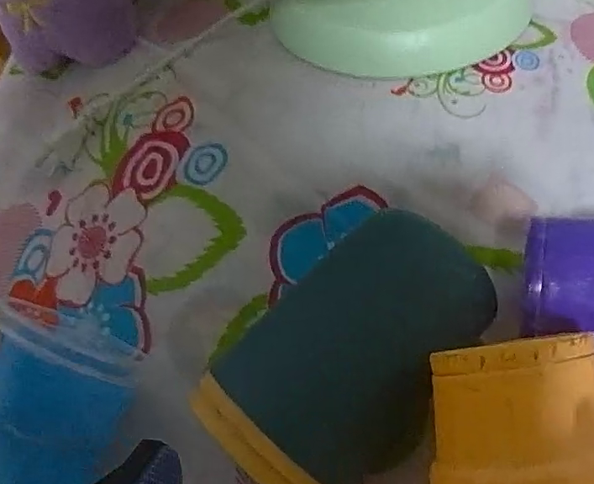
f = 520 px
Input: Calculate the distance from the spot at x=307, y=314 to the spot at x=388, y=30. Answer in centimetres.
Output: 18.5 cm
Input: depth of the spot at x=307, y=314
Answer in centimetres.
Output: 17.4 cm
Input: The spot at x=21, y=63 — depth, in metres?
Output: 0.369 m
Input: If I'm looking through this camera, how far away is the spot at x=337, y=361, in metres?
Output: 0.164 m
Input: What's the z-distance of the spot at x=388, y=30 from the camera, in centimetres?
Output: 27.8 cm
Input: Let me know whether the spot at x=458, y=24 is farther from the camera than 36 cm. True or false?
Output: False
